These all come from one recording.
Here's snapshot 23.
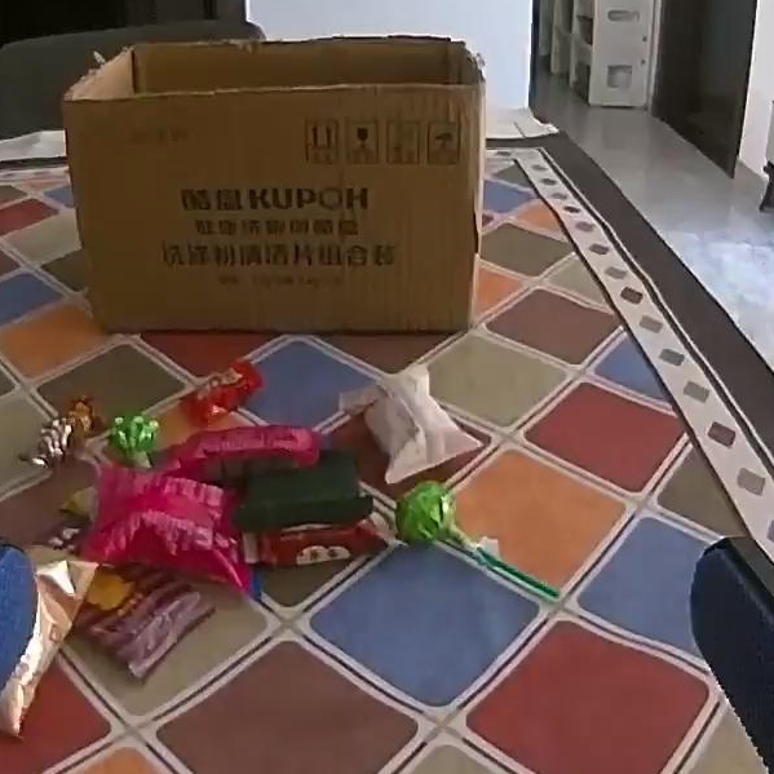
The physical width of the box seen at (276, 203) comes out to 227 millimeters.
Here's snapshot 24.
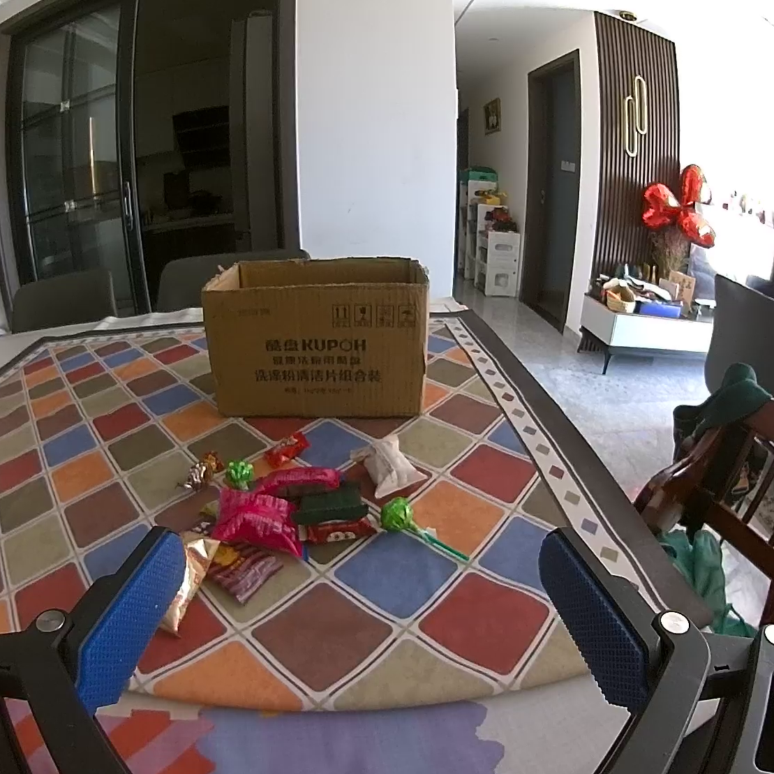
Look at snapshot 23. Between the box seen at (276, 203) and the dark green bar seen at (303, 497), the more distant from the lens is the box.
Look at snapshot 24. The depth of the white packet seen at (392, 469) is 354 millimeters.
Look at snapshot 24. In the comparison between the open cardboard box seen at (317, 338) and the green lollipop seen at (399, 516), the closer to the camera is the green lollipop.
